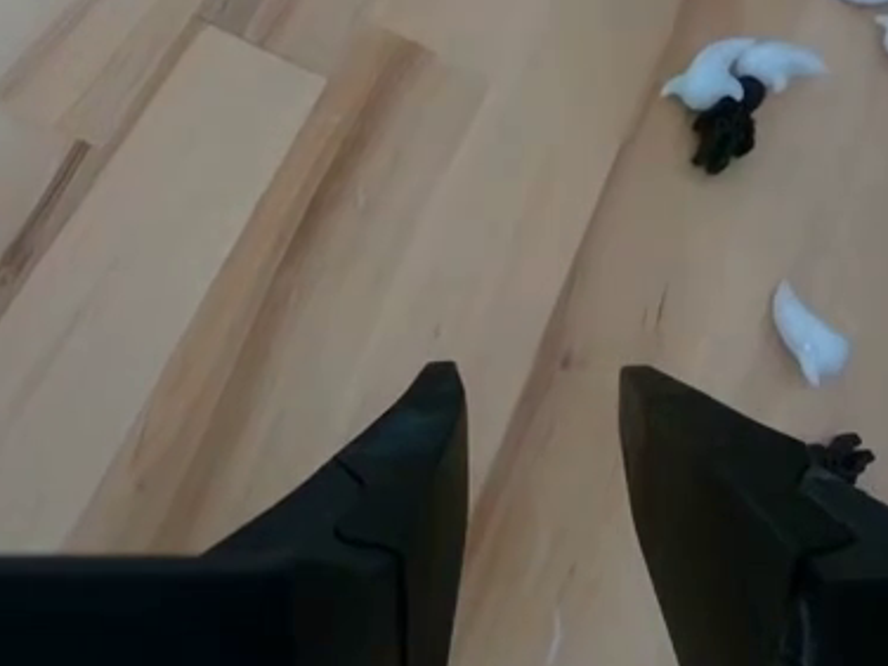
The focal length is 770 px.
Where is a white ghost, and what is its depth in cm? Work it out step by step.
Pixel: (818, 345)
Opposite edges: (779, 284), (834, 372)
Apparent size = sqrt((834 - 779)^2 + (372 - 284)^2) = 104 px
True size: about 3.2 cm
Depth = focal length * true size / apparent size = 770 * 3.2 / 104 = 23.7 cm
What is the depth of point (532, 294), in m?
0.233
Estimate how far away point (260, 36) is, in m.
0.238
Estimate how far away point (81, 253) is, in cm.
21.1
